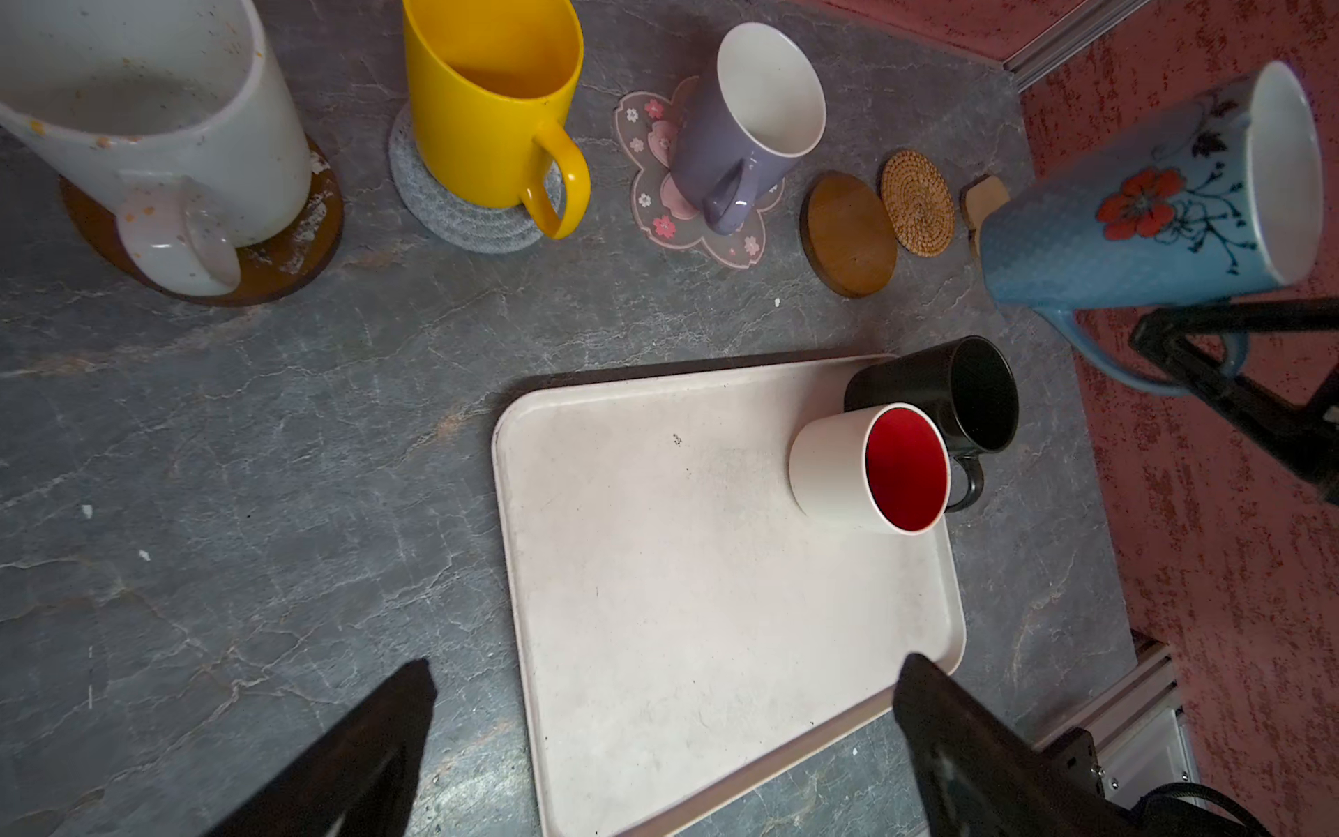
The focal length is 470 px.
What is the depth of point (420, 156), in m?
0.290
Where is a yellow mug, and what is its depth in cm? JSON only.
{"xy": [492, 102], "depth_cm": 21.2}
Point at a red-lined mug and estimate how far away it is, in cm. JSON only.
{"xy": [834, 468], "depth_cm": 33.1}
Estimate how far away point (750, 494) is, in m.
0.363
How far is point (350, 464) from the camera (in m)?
0.261
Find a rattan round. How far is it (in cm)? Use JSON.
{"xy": [919, 203], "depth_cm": 49.1}
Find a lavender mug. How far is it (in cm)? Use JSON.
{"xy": [740, 138], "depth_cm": 29.7}
